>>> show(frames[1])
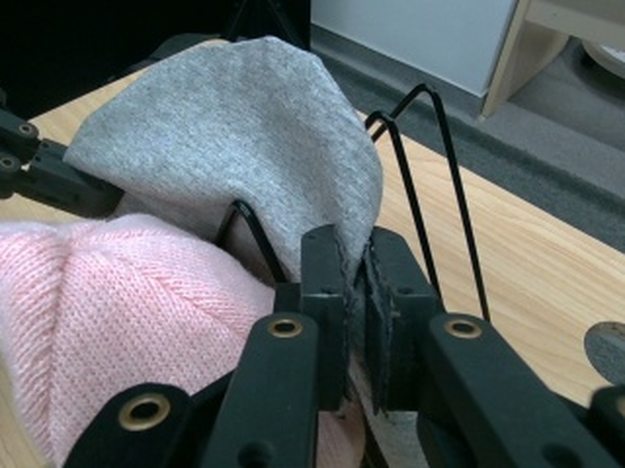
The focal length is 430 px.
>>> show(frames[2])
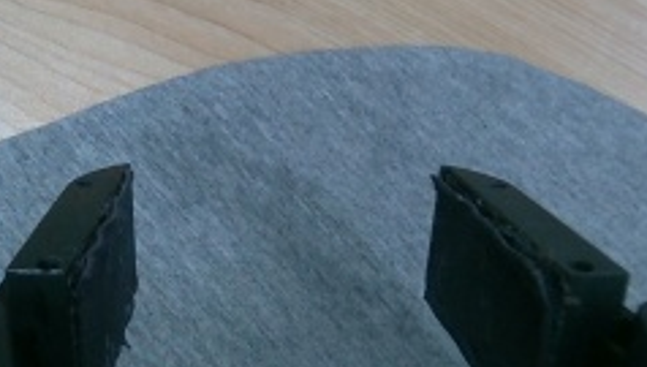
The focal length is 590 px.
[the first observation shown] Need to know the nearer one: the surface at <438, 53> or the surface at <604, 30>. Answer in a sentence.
That's the surface at <604, 30>.

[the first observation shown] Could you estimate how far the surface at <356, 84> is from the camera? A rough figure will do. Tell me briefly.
Around 1.5m.

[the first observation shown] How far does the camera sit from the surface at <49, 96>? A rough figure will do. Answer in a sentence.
Its depth is about 1.3m.

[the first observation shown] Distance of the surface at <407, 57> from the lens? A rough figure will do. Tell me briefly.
Estimated at 1.5m.

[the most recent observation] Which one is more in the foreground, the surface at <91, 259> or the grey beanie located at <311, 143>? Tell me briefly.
The surface at <91, 259>, it seems.

